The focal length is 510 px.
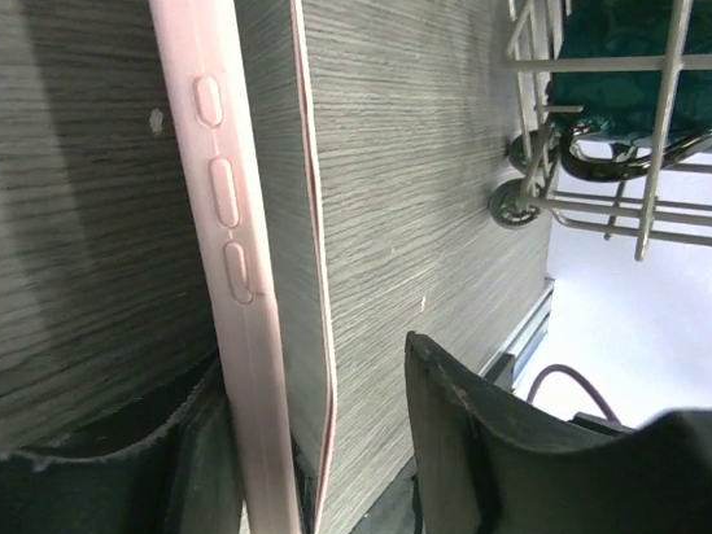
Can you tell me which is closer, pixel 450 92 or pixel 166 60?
pixel 166 60

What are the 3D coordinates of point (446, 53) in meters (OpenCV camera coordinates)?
(0.043, -0.102, 0.247)

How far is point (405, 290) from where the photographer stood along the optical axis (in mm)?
250

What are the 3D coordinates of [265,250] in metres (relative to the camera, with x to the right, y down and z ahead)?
(-0.016, -0.003, 0.091)

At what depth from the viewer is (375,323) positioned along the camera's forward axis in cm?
22.7

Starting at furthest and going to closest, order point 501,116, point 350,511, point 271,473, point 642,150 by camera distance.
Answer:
point 501,116 > point 642,150 > point 350,511 > point 271,473

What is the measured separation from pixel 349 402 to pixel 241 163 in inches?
6.08

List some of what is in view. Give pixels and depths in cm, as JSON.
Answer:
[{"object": "phone", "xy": [244, 267], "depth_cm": 9.0}]

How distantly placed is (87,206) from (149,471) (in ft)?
0.202

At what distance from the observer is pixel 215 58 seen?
7.9 centimetres

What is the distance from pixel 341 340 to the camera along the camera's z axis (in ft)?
0.669

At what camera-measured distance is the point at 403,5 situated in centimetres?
20.5

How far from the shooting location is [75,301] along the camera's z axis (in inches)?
4.07

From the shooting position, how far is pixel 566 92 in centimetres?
28.6

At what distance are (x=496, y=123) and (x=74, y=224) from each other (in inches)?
11.30

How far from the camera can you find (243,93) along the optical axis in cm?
8.2

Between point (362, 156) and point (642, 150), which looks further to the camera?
point (642, 150)

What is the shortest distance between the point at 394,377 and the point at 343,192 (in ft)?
0.364
